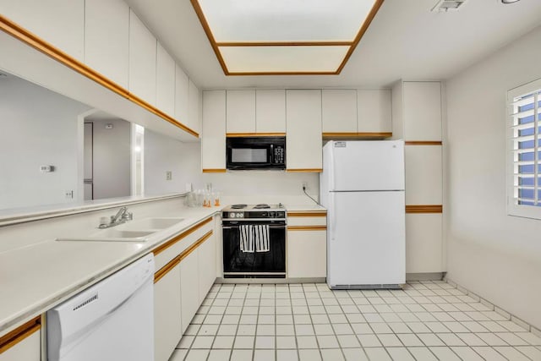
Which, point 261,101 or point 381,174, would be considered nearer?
point 381,174

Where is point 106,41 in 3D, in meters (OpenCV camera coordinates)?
(-0.95, -0.80, 1.39)

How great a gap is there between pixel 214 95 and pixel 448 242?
342cm

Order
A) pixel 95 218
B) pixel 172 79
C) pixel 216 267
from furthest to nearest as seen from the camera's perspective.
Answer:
1. pixel 216 267
2. pixel 172 79
3. pixel 95 218

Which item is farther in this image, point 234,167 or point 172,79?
point 234,167

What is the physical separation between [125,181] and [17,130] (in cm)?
185

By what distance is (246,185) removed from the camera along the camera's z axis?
3.49 metres

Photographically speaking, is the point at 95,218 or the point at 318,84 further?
the point at 318,84

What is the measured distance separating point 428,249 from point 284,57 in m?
2.74

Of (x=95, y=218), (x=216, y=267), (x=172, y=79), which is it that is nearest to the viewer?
(x=95, y=218)

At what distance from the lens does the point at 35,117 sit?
2500 mm

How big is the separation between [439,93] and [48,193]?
4517 mm

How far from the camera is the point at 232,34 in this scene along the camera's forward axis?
1.85 meters

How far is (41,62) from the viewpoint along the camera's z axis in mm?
1144

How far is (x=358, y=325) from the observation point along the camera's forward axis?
2.04m

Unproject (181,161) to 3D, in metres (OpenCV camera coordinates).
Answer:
(-1.29, -0.28, 3.47)

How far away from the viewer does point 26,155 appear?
8.02ft

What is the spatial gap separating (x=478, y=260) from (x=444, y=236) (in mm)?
473

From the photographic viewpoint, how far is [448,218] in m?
2.88

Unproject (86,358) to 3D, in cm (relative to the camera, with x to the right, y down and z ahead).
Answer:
(-62, 60, 82)

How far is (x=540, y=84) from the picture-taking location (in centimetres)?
188

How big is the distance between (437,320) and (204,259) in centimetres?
217

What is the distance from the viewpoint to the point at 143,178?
346 centimetres
